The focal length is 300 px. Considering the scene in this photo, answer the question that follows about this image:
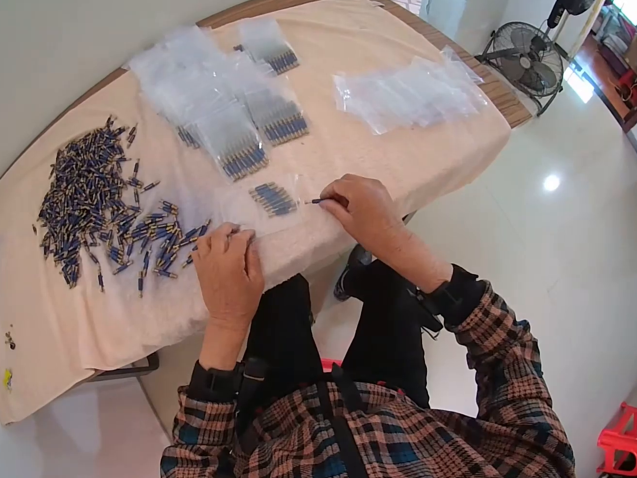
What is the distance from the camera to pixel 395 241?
332 millimetres

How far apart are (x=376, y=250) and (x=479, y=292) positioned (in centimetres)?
14.4

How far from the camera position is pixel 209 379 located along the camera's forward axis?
0.316 metres

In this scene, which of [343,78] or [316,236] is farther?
[343,78]

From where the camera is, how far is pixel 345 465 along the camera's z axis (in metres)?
0.197

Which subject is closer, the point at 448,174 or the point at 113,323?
the point at 113,323

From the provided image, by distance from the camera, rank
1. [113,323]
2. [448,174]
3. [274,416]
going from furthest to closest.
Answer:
[448,174] > [274,416] > [113,323]

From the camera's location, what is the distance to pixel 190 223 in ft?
1.327

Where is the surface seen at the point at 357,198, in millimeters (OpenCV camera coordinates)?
(45, -46, 338)

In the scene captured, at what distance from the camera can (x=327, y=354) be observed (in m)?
1.044

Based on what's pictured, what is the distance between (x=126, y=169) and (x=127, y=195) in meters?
0.058

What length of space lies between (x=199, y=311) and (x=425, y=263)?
0.294 meters

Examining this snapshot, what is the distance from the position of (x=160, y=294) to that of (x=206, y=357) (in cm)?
11.9

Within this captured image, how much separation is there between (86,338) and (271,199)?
0.368 meters

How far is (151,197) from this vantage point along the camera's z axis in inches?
16.47

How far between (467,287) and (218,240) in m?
0.312

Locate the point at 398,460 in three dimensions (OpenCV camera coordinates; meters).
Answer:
(0.082, 0.200, 0.211)

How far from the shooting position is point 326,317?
1139 mm

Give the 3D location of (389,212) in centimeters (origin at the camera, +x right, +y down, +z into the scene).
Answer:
(8.3, -3.1, 34.0)

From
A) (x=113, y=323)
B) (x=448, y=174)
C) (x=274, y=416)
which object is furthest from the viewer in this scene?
(x=448, y=174)

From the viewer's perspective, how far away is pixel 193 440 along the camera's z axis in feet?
0.930

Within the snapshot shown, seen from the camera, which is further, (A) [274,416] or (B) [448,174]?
(B) [448,174]

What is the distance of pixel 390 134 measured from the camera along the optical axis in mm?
434
